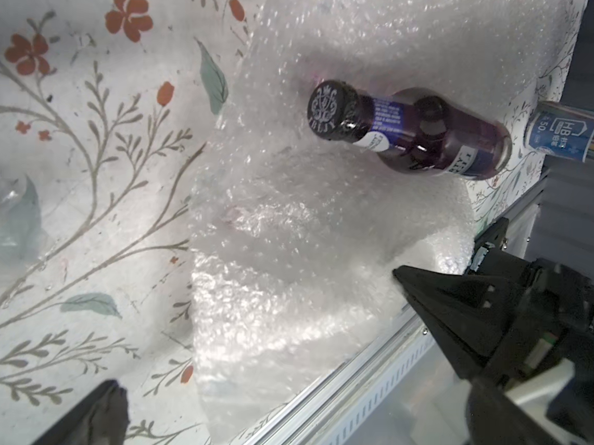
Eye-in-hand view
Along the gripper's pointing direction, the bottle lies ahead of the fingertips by 13.3 centimetres.
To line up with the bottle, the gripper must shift right.
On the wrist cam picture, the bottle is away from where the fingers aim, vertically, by 2.6 centimetres up.
